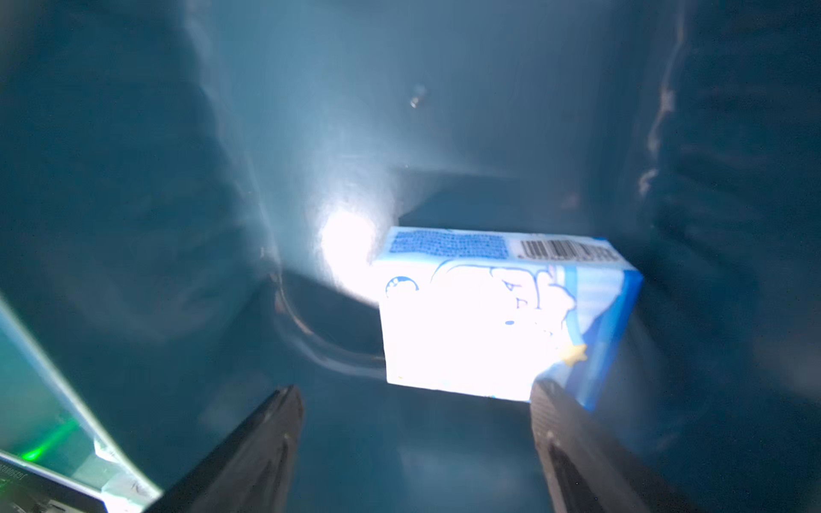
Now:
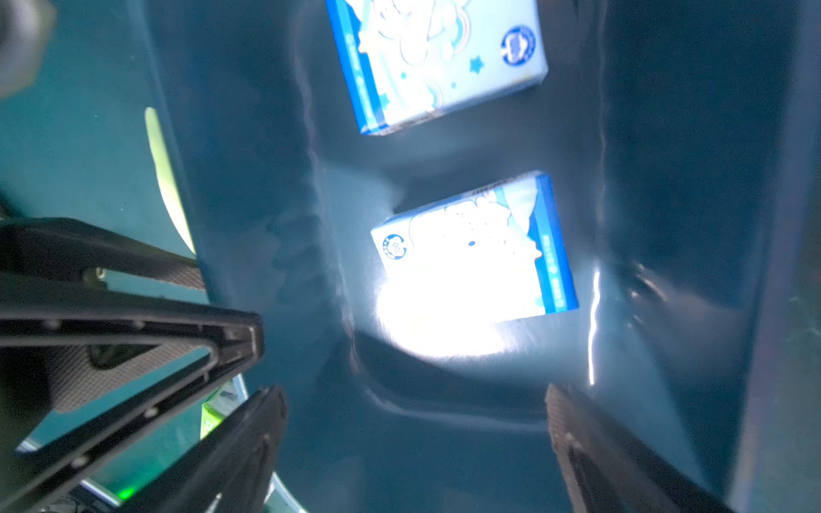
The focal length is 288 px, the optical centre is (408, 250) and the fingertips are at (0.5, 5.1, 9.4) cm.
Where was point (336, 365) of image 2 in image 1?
[255, 310]
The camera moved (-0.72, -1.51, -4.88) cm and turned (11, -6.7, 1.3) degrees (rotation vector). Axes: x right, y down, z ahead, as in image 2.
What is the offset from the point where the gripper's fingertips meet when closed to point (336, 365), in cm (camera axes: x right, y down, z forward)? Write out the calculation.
Match in image 1: (255, 310)
Lens distortion: small
With the camera's turn undone = (255, 310) rotated by (-11, 6.7, -1.3) degrees = (290, 369)
Parallax in x = 290 − 336 = -46 px
Pixels from centre = 290 − 408 = -118 px
Depth = (focal length × move right − pixels from centre × move ahead) / parallax = (288 × (-0.72) − (-118) × (-4.88)) / (-46) = (-207.36 − 575.84) / (-46) = -783.2 / (-46) = 17.0 cm
Right of the camera ≈ -4.3 cm
Down from the camera ≈ 6.4 cm
Offset = (right, down, depth) − fingertips = (-4.3, 6.4, 17.0) − (0.5, 5.1, 9.4) = (-4.8, 1.3, 7.6) cm
Between the fingers? no
